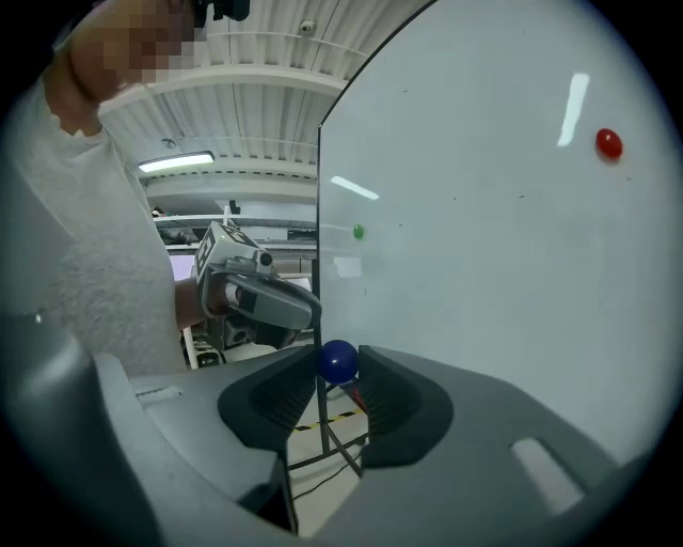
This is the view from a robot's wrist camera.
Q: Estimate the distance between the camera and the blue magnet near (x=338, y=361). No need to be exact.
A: Approx. 95 millimeters.
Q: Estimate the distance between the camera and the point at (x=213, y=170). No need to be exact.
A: Approx. 2046 millimeters.
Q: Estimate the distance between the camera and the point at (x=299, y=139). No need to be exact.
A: Approx. 1824 millimeters.
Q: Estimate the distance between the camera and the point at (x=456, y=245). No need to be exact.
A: Approx. 179 millimeters.
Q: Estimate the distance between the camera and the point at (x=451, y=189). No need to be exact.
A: Approx. 177 millimeters.
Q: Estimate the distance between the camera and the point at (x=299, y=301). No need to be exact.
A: Approx. 140 millimeters.
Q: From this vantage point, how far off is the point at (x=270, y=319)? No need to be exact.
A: Approx. 139 millimeters.
